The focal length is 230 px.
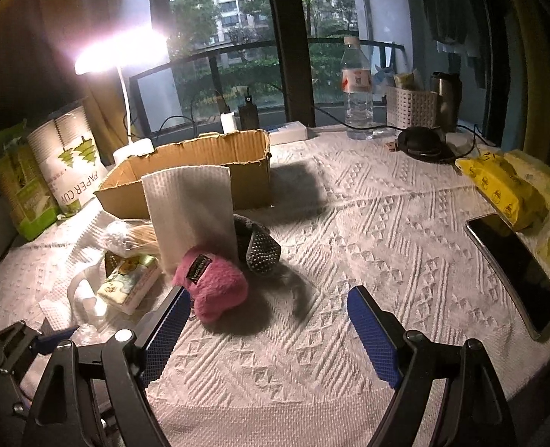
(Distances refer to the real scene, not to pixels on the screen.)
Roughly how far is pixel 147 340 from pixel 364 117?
0.495 meters

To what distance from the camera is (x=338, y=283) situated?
0.190 meters

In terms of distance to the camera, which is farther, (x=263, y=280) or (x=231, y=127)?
(x=231, y=127)

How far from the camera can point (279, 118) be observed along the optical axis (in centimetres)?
62.1

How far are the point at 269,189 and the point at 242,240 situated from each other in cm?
9.5

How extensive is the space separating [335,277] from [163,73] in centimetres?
67.6

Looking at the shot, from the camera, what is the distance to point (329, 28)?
1.590 meters

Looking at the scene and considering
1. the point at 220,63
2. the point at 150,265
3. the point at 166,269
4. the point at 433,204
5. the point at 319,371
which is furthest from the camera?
the point at 220,63

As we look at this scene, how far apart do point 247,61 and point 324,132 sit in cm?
30.7

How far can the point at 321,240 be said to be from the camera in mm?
235

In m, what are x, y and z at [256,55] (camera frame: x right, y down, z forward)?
(-0.049, -0.465, 0.524)

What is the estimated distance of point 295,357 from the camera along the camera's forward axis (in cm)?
14.4

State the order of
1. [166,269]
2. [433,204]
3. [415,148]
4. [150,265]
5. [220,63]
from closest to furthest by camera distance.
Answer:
1. [150,265]
2. [166,269]
3. [433,204]
4. [415,148]
5. [220,63]

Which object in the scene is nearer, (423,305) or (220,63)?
(423,305)

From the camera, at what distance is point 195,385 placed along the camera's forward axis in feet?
0.428

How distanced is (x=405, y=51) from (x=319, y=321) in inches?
94.34

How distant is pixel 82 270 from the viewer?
0.611 ft

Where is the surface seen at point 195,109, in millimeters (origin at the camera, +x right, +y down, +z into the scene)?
(-225, -327, 580)

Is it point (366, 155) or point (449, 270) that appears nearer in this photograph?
point (449, 270)

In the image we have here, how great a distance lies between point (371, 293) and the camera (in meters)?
0.176

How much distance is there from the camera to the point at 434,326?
0.138 m

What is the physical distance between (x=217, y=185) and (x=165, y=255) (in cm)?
9.2

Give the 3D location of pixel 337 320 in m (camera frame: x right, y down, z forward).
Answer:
(0.048, 0.074, 0.163)
